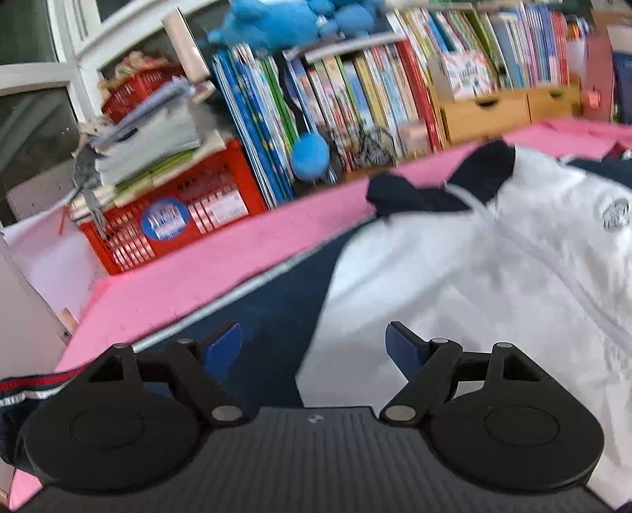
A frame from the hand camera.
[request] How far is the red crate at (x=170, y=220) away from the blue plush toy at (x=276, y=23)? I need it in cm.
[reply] 38.6
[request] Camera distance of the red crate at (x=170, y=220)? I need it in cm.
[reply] 46.8
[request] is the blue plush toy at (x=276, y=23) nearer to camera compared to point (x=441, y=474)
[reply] no
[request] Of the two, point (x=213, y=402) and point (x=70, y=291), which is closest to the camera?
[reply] point (x=213, y=402)
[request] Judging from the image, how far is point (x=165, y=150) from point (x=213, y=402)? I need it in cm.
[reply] 40.0
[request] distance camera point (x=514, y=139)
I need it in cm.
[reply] 42.2
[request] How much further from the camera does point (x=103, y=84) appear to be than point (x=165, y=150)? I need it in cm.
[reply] 14.2
